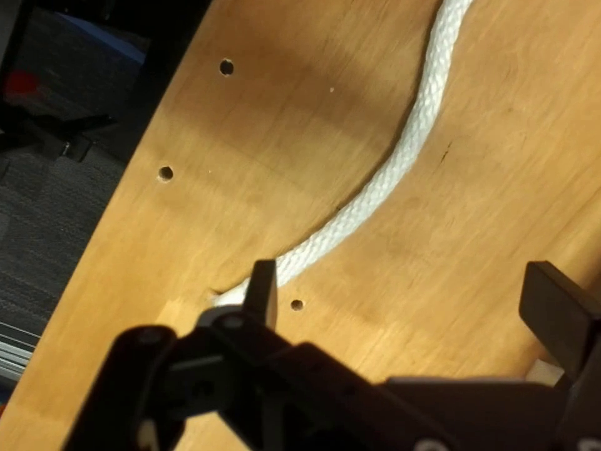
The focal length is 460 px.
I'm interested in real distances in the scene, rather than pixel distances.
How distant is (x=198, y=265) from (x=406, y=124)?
0.175m

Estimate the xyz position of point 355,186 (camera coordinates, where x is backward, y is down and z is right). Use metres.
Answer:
(-0.315, -0.026, 0.038)

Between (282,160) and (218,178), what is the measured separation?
0.045 m

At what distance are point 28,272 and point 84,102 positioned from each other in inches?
17.91

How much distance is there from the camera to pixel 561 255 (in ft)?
1.094

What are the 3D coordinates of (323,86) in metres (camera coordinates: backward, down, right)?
(-0.294, -0.089, 0.015)

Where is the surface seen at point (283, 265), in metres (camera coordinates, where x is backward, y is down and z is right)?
(-0.322, 0.028, -0.012)

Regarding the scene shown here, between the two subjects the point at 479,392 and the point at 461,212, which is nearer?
the point at 479,392

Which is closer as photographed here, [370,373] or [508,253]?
[508,253]

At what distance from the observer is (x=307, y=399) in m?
0.084

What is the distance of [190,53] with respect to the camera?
0.942 ft

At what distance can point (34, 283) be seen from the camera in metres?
1.170

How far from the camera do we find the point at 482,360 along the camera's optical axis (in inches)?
14.26

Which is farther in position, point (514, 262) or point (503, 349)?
point (503, 349)

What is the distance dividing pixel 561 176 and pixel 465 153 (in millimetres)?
72

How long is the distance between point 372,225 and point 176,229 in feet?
0.450

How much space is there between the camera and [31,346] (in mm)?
1185

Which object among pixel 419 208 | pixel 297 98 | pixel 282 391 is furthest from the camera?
pixel 419 208

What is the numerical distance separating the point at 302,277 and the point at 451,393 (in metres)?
0.248

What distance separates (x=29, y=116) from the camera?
35.5 centimetres

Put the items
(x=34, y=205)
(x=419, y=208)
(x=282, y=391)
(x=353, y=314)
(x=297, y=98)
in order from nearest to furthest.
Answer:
1. (x=282, y=391)
2. (x=297, y=98)
3. (x=419, y=208)
4. (x=353, y=314)
5. (x=34, y=205)

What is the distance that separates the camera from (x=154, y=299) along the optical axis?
0.343 m

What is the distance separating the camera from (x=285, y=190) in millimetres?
316
